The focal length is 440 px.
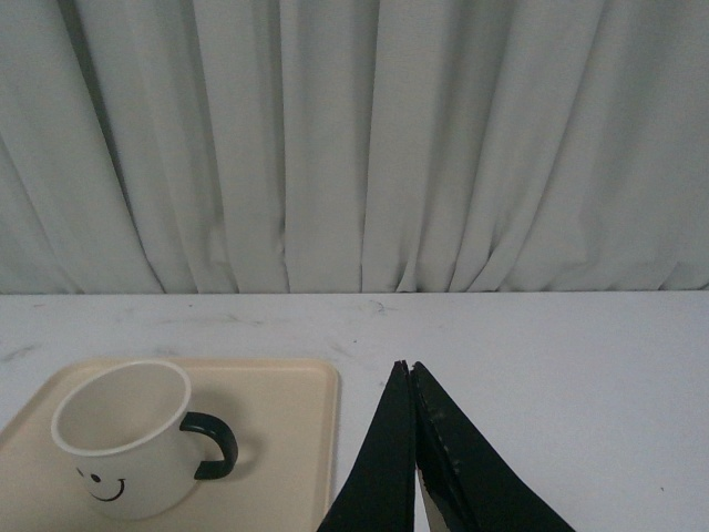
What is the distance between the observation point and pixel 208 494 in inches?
13.83

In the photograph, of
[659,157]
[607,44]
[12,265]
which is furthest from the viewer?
[12,265]

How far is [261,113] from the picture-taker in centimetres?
45.9

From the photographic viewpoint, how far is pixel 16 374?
487 millimetres

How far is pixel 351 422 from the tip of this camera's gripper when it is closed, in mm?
345

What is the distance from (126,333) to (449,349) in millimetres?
397

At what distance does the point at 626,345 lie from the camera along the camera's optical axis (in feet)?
1.71

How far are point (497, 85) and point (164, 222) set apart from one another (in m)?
0.41

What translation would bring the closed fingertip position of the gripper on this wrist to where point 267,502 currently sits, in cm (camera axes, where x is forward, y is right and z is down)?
(24.6, -7.7, 16.0)

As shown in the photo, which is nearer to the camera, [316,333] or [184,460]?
[184,460]

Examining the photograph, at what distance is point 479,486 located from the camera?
6.3 cm

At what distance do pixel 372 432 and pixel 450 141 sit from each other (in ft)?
1.53

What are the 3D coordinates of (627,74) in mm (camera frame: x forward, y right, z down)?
(449, 280, -202)

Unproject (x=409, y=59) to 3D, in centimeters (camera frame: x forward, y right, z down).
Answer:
(42.5, 5.3, -20.5)

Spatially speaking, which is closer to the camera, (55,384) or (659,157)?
(55,384)

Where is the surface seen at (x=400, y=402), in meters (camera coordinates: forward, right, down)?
(0.082, 0.008, 0.025)

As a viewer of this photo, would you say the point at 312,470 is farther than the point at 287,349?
No

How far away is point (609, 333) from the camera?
542 millimetres

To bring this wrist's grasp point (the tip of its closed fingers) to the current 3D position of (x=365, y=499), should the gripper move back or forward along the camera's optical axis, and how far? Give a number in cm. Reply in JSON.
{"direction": "back", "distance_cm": 3.9}

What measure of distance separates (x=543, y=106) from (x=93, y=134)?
0.48 metres

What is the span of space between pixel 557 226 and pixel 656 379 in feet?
0.66

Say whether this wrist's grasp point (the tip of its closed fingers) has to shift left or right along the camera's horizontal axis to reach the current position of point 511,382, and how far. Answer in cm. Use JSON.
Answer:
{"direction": "right", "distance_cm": 15.9}

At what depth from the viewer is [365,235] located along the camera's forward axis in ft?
1.82

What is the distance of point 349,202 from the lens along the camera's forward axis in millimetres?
527

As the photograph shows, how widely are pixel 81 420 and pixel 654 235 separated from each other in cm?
65.0

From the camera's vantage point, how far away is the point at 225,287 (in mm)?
617

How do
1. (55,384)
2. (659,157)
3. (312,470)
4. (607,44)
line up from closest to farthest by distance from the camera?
(312,470), (607,44), (55,384), (659,157)
